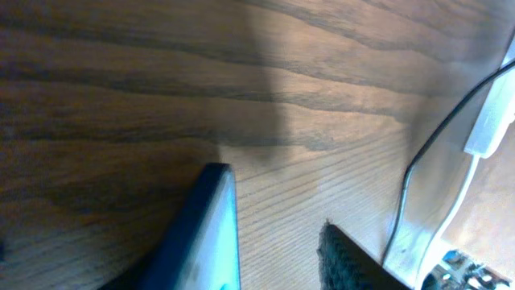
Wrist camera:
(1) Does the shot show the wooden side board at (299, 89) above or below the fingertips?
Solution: Above.
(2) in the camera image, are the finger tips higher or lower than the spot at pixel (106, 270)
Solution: Higher.
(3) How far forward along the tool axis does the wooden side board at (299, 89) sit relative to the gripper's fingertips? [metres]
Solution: 0.032 m.
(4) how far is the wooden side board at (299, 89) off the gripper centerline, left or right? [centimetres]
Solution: 1.7 cm right.
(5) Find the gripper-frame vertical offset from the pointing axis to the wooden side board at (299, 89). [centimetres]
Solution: 4.6 cm up.
